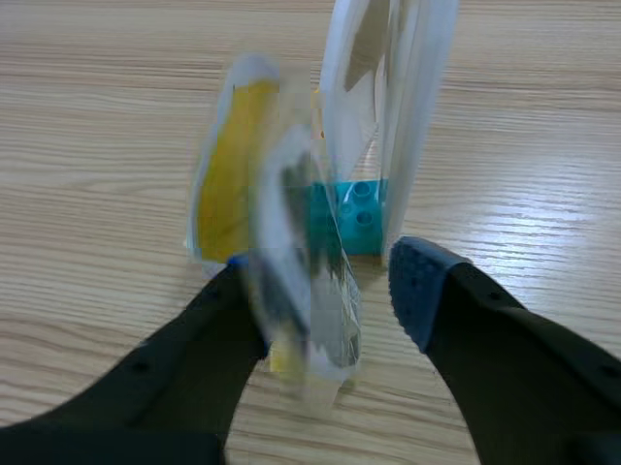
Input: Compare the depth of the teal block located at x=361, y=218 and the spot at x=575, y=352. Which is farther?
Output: From the camera's viewpoint, the farther of the teal block located at x=361, y=218 and the spot at x=575, y=352 is the teal block located at x=361, y=218.
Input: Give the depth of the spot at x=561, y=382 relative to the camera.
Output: The depth of the spot at x=561, y=382 is 7.1 cm.
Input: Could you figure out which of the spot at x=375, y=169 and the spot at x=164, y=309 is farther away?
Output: Between the spot at x=375, y=169 and the spot at x=164, y=309, the more distant from the lens is the spot at x=375, y=169.
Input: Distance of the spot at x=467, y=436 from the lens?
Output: The camera sees the spot at x=467, y=436 at a depth of 15.7 cm.
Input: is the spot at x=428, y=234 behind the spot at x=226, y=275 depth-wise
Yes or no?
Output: yes
